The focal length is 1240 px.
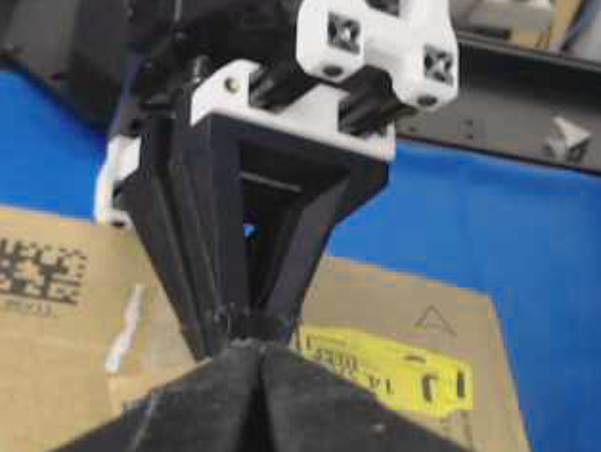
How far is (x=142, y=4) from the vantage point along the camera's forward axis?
15.42 inches

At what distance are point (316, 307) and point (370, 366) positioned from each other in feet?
0.103

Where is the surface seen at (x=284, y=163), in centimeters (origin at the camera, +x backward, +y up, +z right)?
(-35.9, 1.8, -0.5)

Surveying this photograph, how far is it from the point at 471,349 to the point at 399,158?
339 millimetres

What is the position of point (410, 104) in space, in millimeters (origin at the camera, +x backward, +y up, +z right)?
(-338, 32, 29)

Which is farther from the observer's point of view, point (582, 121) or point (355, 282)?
point (582, 121)

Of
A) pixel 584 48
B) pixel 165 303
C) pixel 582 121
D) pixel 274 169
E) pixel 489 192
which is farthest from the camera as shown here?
pixel 584 48

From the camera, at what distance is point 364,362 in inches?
16.21

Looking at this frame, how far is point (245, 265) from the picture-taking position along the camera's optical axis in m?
0.351

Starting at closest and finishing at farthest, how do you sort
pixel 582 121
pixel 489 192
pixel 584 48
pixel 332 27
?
pixel 332 27
pixel 489 192
pixel 582 121
pixel 584 48

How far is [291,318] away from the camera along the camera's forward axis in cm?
36.0

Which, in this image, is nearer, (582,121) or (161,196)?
(161,196)

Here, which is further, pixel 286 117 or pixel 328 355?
pixel 328 355

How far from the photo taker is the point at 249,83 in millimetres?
351

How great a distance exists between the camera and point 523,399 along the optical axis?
0.596 m

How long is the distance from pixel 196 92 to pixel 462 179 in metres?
0.421

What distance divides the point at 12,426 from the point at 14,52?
16.75 inches

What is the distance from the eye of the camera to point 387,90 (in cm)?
34.3

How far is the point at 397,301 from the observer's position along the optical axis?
1.458 feet

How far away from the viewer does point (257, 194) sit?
0.372m

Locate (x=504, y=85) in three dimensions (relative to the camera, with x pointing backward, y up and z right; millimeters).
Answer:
(-891, 98, 143)

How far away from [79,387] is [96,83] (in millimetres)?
370

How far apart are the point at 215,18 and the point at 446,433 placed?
147mm
